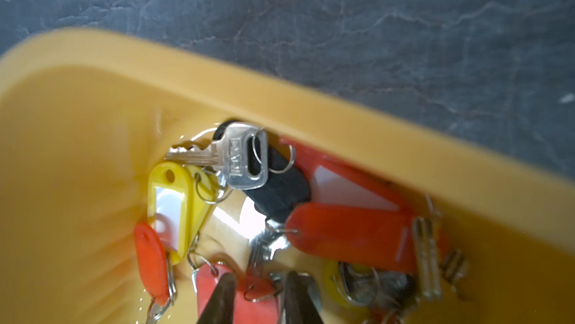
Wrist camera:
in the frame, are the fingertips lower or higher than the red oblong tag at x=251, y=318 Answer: Higher
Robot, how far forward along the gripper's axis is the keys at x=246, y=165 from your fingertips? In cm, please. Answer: 1.5 centimeters
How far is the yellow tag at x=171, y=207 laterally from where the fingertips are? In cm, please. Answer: Left 4.2 centimeters
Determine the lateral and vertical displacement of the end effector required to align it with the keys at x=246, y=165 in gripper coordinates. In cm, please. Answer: Left 0.6 centimeters, up 4.3 centimeters
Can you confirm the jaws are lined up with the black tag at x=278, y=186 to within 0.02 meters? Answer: No
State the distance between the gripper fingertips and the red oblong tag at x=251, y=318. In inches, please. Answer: 0.8 inches
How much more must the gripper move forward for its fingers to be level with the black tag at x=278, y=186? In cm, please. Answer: 0.9 centimeters
